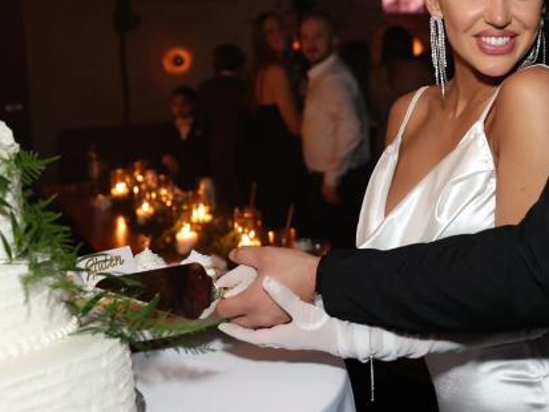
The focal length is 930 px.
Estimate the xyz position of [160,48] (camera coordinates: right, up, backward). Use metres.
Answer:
(-1.18, 1.63, -9.49)

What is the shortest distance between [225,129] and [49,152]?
3.14 meters

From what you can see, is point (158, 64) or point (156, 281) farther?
point (158, 64)

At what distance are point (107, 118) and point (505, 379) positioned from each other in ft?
26.1

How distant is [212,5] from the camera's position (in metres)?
9.69

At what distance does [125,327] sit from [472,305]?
1.71 ft

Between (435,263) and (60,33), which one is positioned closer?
(435,263)

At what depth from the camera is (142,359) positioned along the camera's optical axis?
1815 mm

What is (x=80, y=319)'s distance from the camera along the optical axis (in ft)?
4.74

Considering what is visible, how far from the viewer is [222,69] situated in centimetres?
672

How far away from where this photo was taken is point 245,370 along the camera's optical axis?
68.7 inches

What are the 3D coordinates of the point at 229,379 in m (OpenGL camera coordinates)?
(-0.08, -0.31, -1.70)

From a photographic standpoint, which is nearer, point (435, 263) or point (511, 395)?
point (435, 263)

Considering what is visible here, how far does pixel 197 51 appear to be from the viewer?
969 centimetres

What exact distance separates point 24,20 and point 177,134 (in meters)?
2.20

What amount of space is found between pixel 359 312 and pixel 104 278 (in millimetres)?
415

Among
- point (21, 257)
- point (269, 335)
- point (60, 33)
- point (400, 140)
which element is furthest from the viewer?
point (60, 33)

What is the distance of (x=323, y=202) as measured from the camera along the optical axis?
235 inches

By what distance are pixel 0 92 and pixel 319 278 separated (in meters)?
6.83

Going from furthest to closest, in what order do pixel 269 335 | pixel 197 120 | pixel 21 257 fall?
pixel 197 120 → pixel 269 335 → pixel 21 257

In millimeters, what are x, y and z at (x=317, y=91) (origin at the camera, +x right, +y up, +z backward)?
(259, 704, -5637)

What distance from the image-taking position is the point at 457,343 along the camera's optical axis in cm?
165

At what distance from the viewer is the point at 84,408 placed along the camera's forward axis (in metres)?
1.36
